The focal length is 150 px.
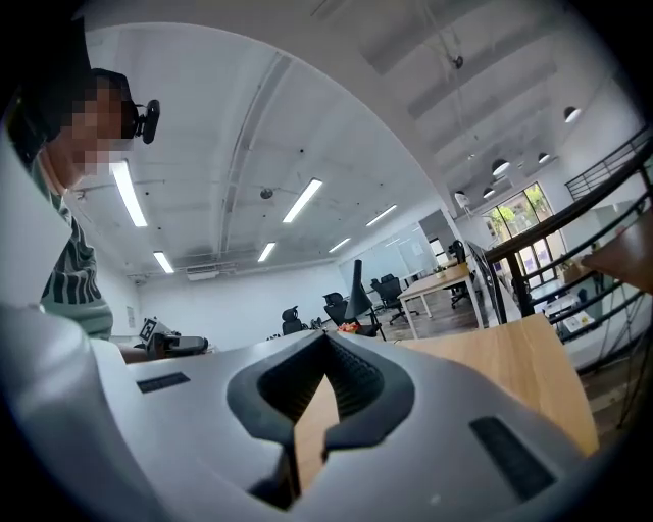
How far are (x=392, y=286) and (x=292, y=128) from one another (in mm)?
3836

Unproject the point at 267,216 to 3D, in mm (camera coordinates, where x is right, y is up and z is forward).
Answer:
(-1657, 1155, 4011)

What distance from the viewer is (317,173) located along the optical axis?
325.1 cm

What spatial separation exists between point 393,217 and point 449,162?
8.949ft

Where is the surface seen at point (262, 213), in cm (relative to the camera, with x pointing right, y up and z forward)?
(-171.5, 118.3, 379.2)

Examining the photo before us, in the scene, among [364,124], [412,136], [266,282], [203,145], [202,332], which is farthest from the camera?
[266,282]

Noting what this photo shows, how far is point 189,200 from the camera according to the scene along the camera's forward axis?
2.229 metres

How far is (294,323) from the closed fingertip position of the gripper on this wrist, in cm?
176.1

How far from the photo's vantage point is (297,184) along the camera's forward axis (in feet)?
10.920

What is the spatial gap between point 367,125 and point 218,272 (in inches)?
217.36

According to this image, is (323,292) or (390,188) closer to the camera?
(390,188)

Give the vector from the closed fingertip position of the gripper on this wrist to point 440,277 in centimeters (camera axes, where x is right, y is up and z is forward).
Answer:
(164.4, -22.9, 185.0)

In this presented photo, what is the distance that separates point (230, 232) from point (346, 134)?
3561 mm

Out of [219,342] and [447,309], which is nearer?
[447,309]

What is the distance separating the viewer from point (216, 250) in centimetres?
399.4

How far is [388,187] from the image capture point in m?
4.744

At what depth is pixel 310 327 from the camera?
18.642 ft

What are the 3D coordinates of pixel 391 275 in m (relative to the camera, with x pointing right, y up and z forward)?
(1.598, -0.437, 3.725)

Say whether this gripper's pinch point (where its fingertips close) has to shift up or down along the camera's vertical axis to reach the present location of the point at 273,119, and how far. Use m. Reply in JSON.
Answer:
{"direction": "up", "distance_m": 2.105}

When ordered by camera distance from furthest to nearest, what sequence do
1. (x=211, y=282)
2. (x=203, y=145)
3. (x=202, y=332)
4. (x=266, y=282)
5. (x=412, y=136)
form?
(x=266, y=282)
(x=211, y=282)
(x=202, y=332)
(x=203, y=145)
(x=412, y=136)

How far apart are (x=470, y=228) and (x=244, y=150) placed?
8253 millimetres

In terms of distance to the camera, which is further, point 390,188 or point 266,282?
point 266,282

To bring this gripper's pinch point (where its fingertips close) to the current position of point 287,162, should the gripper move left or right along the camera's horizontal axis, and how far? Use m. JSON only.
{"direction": "left", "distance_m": 0.779}

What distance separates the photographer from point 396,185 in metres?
4.758

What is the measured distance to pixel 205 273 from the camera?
402.1cm

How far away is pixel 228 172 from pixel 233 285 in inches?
157.36

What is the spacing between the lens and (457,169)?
13.212 ft
